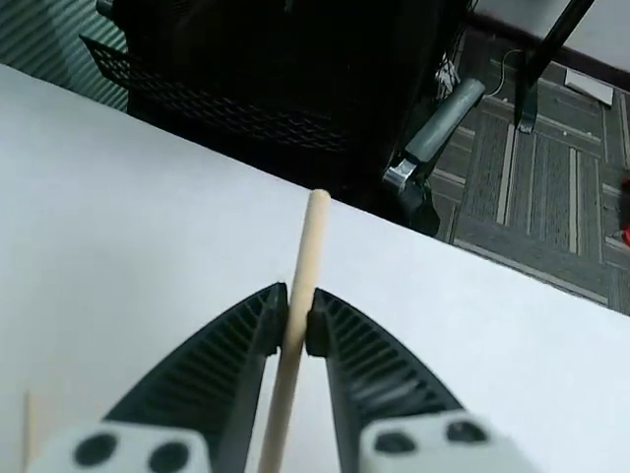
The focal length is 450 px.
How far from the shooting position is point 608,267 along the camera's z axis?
1.285 meters

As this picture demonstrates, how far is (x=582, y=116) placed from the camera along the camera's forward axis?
1641mm

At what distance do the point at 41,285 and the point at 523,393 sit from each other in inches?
14.05

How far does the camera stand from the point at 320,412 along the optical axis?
1.008 ft

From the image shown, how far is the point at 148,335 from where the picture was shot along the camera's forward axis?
31.4 centimetres

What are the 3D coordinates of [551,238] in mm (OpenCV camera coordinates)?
(705, 26, 1307)

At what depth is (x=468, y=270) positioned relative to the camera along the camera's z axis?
1.226 ft

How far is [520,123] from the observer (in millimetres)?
1541

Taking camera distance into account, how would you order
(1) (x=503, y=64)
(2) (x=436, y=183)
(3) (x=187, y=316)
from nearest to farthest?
(3) (x=187, y=316) → (2) (x=436, y=183) → (1) (x=503, y=64)

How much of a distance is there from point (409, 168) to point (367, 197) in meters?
0.067

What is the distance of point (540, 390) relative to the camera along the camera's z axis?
328 millimetres

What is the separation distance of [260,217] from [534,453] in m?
0.266

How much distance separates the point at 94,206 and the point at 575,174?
1.532m

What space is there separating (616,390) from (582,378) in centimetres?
2.7

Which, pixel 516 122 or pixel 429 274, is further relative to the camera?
pixel 516 122

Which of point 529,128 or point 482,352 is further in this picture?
point 529,128

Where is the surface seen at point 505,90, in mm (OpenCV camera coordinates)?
(718, -512, 1645)

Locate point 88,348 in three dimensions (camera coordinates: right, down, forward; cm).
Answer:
(-14.9, 8.0, 30.2)

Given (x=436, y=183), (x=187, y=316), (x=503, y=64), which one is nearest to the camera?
(x=187, y=316)

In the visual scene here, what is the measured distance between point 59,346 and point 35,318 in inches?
1.11

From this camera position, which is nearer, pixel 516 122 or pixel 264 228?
pixel 264 228

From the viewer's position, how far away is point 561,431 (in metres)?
0.315

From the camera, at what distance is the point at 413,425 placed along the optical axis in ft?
0.260
